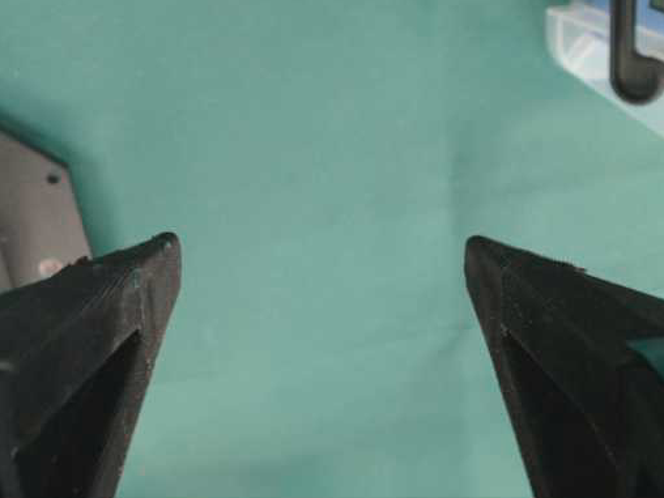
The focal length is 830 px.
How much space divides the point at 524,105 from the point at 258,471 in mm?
257

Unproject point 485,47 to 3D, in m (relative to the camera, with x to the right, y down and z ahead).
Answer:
(0.074, -0.097, 0.399)

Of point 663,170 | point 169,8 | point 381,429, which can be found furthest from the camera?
point 381,429

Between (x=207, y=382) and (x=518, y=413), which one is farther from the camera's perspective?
(x=207, y=382)

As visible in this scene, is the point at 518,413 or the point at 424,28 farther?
the point at 424,28

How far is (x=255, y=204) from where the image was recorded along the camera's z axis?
1.361ft

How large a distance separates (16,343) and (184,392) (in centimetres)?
36.6

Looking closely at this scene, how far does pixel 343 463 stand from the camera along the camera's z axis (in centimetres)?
49.8

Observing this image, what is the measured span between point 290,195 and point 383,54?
0.083 meters

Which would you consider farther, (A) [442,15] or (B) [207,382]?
(B) [207,382]

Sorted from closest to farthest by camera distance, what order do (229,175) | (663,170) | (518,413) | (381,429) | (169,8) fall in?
(518,413) → (169,8) → (229,175) → (663,170) → (381,429)

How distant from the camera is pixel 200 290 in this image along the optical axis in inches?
16.98

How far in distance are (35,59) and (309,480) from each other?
285 mm

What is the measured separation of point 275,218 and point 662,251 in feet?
0.717

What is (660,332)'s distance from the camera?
10.6 cm

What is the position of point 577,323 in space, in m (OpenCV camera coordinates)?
(0.033, 0.010, 0.112)

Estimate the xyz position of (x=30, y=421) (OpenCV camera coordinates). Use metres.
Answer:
(-0.035, 0.020, 0.098)

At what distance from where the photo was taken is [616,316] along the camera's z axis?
11.2 centimetres

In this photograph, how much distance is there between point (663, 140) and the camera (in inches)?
17.18

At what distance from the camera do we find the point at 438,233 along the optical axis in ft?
1.440

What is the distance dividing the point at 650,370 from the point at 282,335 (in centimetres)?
36.3

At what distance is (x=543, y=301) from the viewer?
12.3 cm

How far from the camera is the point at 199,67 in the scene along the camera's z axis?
0.380 metres
